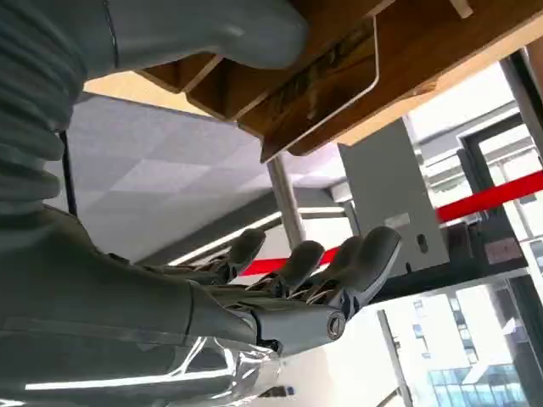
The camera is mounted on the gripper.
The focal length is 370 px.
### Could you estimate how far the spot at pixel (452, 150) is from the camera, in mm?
Approximately 3039 mm

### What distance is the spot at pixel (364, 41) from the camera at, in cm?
Approximately 11.7 cm

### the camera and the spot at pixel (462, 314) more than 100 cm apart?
Yes

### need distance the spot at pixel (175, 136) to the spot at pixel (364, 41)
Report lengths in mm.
Approximately 2023 mm

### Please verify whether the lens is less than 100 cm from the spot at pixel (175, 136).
No

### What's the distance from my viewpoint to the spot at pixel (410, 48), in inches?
Approximately 5.5 in

